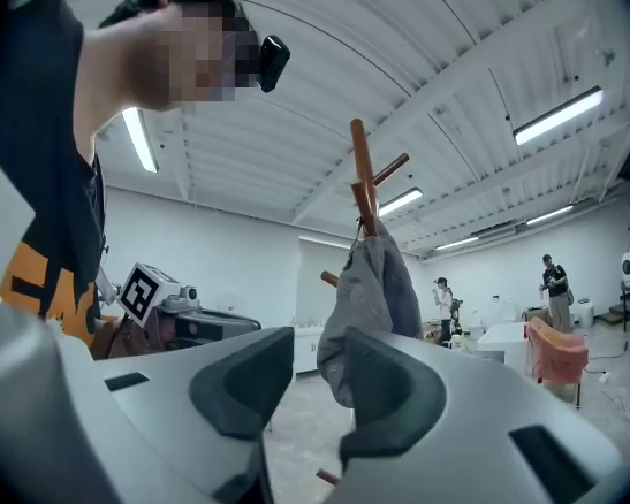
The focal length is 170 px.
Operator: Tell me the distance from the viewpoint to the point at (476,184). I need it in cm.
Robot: 204.7
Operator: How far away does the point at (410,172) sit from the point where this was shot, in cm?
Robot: 206.8
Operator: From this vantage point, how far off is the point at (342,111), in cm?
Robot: 134.1
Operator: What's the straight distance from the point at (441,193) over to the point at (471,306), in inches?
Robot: 147.2
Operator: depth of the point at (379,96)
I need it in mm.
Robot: 1143
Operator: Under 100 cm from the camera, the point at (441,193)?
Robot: No
